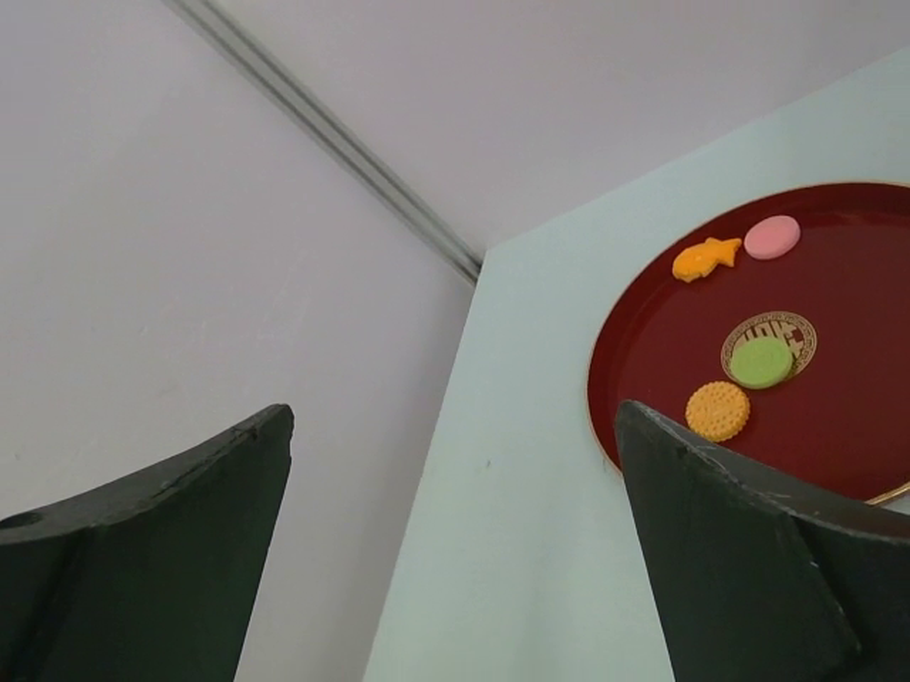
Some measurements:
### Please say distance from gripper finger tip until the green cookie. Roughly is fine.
approximately 14 inches

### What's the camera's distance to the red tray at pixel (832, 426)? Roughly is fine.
approximately 14 inches

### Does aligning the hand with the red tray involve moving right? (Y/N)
Y

